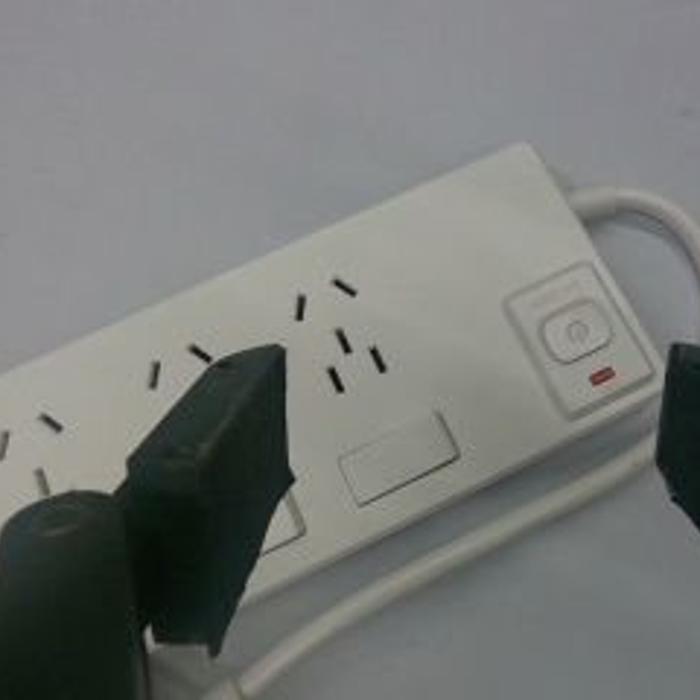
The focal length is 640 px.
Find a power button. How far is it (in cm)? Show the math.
Location: (578, 333)
Edges: (548, 345), (605, 316)
Apparent size = √((605 - 548)² + (345 - 316)²) = 64 px
Actual size ≈ 1.8 cm
Depth = focal length · actual size / apparent size = 640 · 1.8 / 64 = 18.0 cm
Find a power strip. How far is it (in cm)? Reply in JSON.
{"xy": [450, 316], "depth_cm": 17.6}
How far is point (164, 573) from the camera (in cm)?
6.9
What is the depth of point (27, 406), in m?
0.173
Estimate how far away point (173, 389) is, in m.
0.173
